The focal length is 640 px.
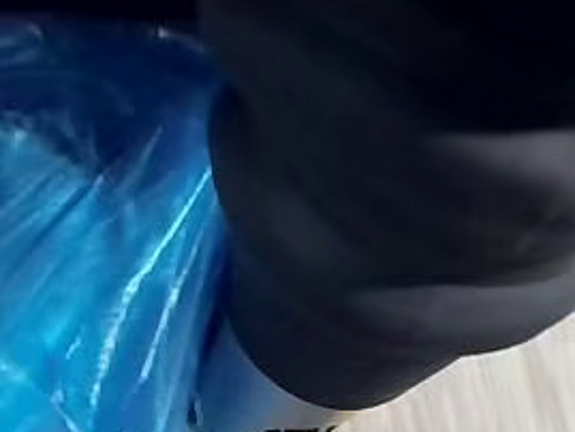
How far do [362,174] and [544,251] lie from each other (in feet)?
0.07

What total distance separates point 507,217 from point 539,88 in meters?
0.01

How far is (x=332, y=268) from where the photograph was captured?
0.08 m

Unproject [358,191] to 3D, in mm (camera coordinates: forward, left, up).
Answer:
(74, -8, 2)

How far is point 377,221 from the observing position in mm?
75

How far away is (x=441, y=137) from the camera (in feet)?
0.21

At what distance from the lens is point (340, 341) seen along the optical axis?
9.5 centimetres

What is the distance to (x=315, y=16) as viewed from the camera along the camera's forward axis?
6.4 cm

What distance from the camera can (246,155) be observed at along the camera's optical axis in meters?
0.09

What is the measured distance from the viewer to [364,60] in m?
0.06

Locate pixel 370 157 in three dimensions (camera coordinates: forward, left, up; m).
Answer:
(0.070, -0.009, 0.006)

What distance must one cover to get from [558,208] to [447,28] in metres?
0.02

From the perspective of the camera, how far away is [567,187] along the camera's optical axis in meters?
0.06

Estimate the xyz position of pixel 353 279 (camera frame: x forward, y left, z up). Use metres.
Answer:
(0.084, -0.008, -0.008)

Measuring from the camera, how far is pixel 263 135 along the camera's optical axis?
0.08m
